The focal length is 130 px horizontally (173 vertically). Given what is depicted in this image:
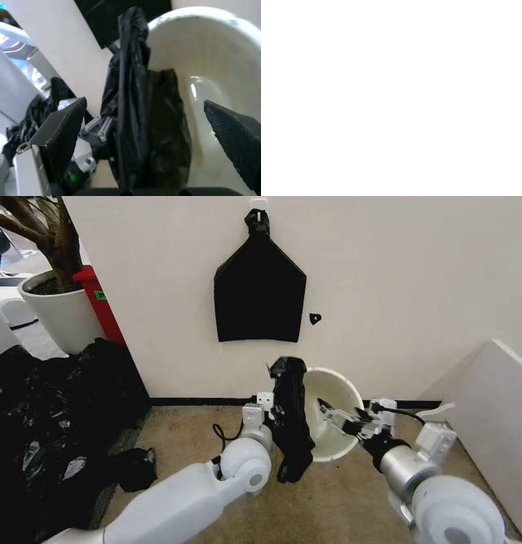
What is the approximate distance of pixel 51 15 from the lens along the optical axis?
1.899 ft

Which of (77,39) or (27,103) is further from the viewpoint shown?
(27,103)

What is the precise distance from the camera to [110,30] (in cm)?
52.4

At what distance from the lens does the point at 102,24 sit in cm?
51.4

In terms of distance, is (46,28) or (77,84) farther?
(77,84)

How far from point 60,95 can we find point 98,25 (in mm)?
556

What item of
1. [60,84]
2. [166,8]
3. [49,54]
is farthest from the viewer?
[60,84]

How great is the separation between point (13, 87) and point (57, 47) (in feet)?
2.206

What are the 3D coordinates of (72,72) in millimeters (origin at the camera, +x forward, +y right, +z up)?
(770, -326, 111)

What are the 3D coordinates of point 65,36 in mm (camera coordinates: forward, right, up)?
(630, -298, 219)

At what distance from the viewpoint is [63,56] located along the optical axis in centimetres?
71.0

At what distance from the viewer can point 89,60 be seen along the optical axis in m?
0.685

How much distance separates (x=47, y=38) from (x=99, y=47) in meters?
0.277

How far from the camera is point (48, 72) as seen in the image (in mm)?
1062

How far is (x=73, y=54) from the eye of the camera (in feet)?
2.237

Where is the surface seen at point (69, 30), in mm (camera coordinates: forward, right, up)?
(603, -271, 232)

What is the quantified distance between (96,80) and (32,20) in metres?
0.358

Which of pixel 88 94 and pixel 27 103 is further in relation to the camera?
pixel 27 103

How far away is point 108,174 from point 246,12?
78.1 cm

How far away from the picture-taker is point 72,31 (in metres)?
0.602

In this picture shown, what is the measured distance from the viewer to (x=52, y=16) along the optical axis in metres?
0.580

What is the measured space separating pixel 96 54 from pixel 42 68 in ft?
2.161

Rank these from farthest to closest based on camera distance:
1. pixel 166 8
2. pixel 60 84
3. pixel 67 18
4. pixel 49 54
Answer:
pixel 60 84 > pixel 49 54 > pixel 67 18 > pixel 166 8
